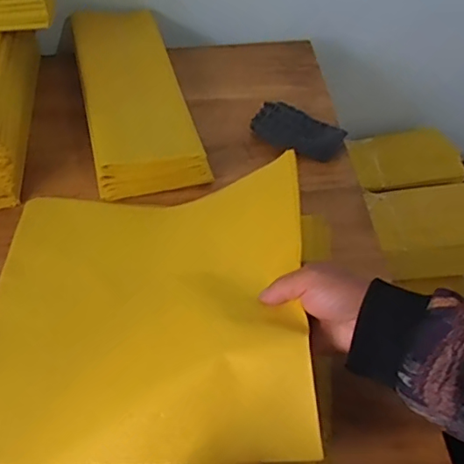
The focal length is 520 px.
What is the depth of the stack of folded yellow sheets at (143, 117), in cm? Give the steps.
Edge pixels: (126, 12), (158, 193)
Actual size ≈ 23.5 cm
Size in pixels = √((158 − 126)² + (193 − 12)²) = 184 px
Distance from the camera = focal length × actual size / size in pixels = 520 × 23.5 / 184 = 66.4 cm
